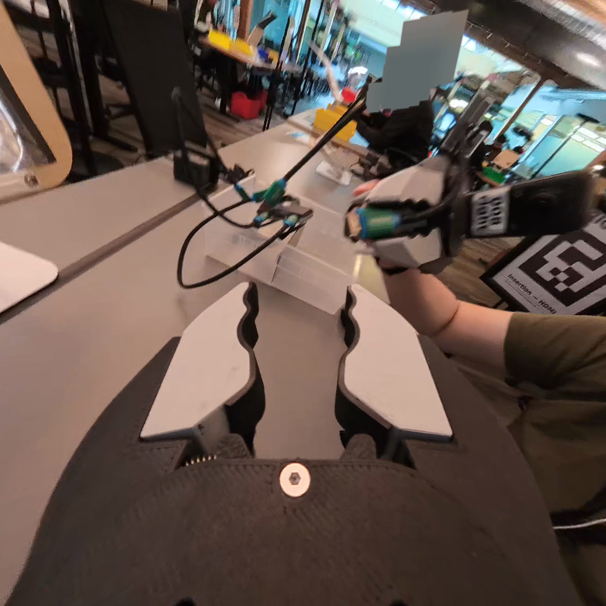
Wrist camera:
The depth of the point at [108, 135] is 2.049 m.
Of the two, the point at [124, 220] and the point at [381, 319], the farther is the point at [124, 220].
The point at [254, 380] appears at a camera distance of 0.075 m.
The distance from the camera to the point at [485, 316] comes out to 0.433 m.
The distance from the camera to the point at [134, 142] is 2.235 m.
Looking through the camera, the point at [68, 14] is about 1.609 m away.
The distance of the point at [68, 14] from the point at [124, 220] is about 2.340 m.
